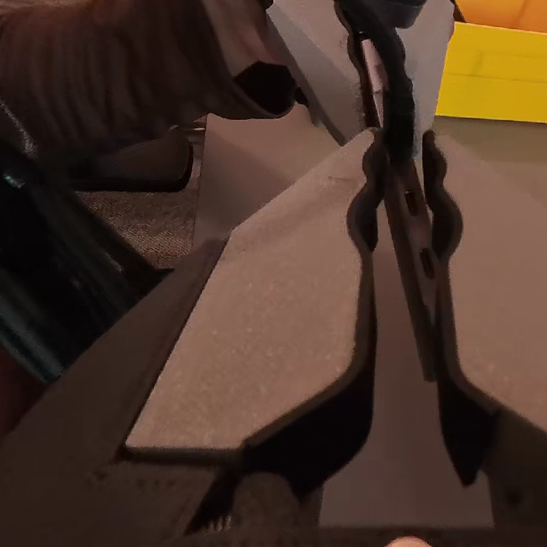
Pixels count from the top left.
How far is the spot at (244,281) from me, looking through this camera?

0.091 m

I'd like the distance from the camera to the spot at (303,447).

0.073 m

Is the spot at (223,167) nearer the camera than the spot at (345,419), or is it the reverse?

The spot at (345,419)

